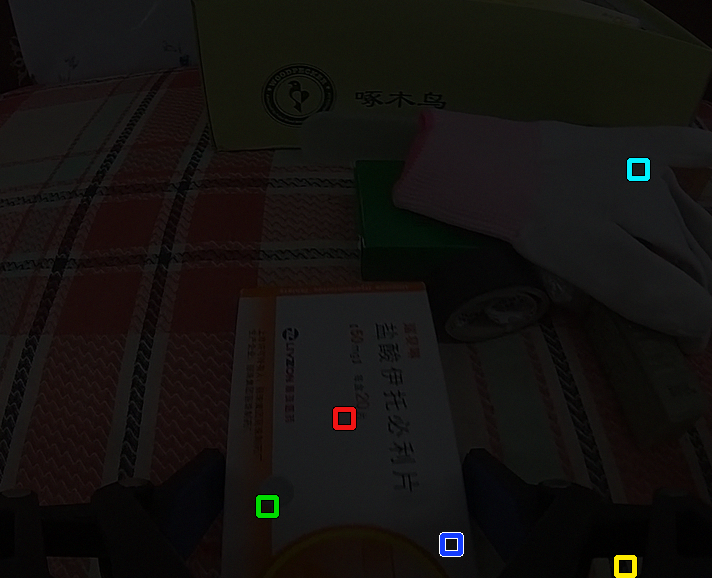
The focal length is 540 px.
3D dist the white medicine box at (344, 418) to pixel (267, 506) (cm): 3.2
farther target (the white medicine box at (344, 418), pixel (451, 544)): white medicine box at (344, 418)
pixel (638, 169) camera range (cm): 20.0
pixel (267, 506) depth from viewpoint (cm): 12.2
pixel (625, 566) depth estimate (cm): 12.9
